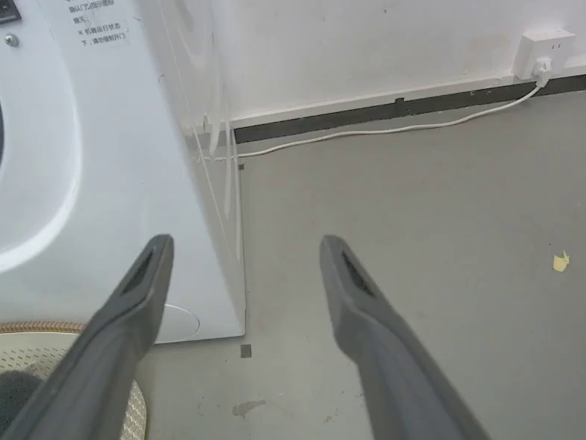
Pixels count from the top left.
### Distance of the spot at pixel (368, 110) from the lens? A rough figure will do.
0.88 m.

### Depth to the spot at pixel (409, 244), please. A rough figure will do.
0.66 m.

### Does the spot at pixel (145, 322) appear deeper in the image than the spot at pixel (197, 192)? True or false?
False.

